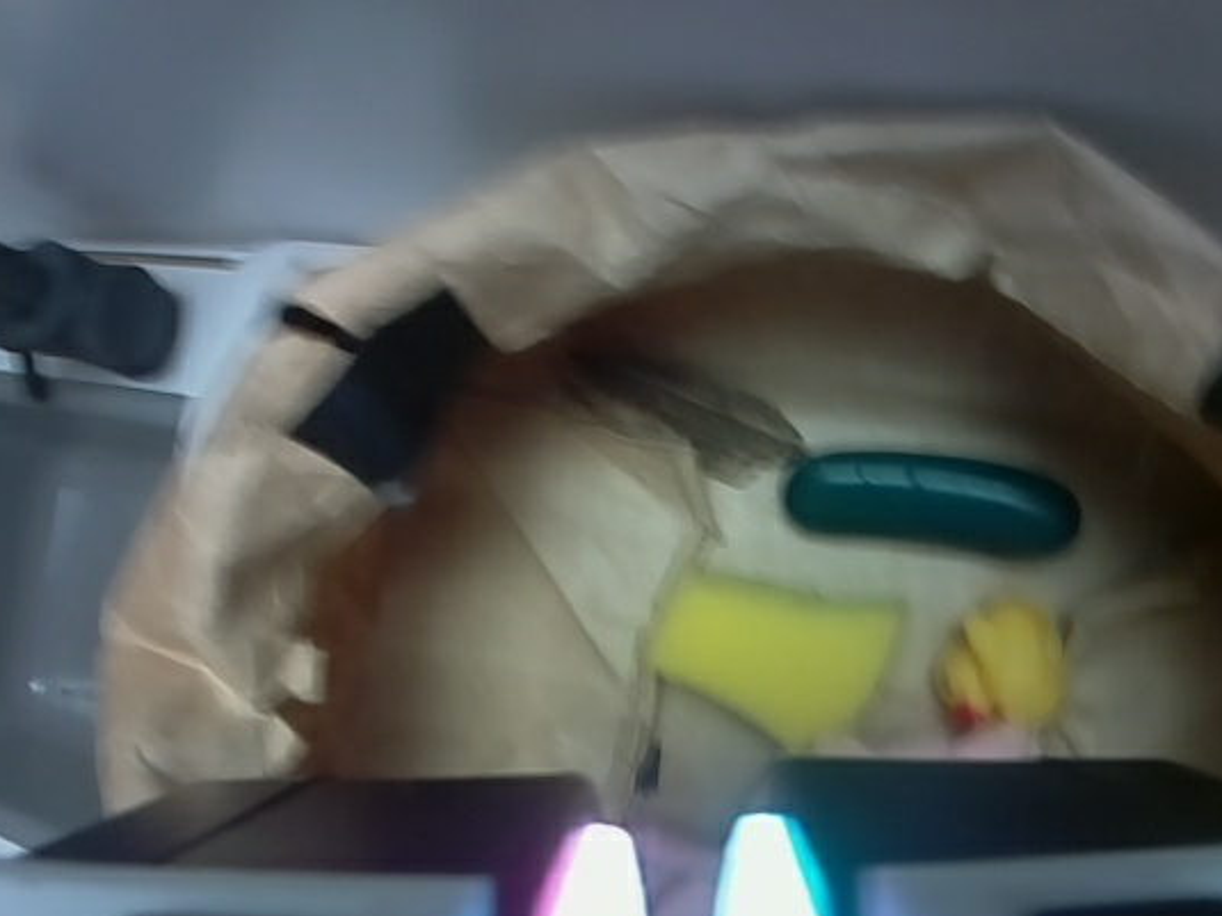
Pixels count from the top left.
length estimate for the yellow sponge at [775, 654]:
6 cm.
larger camera distance the bunny at [679, 878] or the small yellow duck at [1003, 668]:
The bunny.
the yellow sponge at [775, 654] grasp width:
4 cm.
camera-to-yellow sponge at [775, 654] distance:
21 cm.
